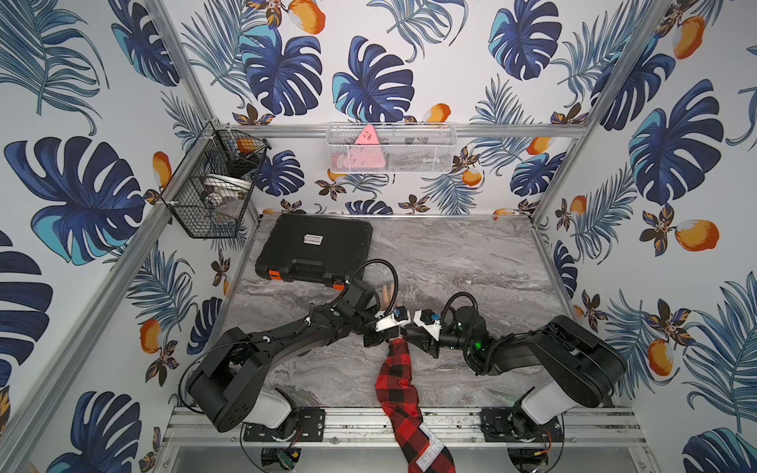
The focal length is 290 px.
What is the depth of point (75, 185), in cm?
53.1
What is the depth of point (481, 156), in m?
1.05
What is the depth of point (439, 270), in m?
1.07
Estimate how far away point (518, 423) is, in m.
0.67
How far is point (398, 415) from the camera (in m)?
0.76
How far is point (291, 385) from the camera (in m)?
0.83
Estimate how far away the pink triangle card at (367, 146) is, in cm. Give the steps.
True size ≈ 13.6 cm
Edges: (367, 123), (367, 168)
Size in the image = 168 - 123 = 45 px
Distance from the camera = focal length × true size / size in the image = 290 × 13.6 / 45 = 87.6 cm
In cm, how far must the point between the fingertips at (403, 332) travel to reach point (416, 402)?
18.2
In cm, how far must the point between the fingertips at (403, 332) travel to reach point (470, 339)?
20.3
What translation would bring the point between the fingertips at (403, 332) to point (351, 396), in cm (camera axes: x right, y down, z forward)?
-14.7, 16.6, -3.7
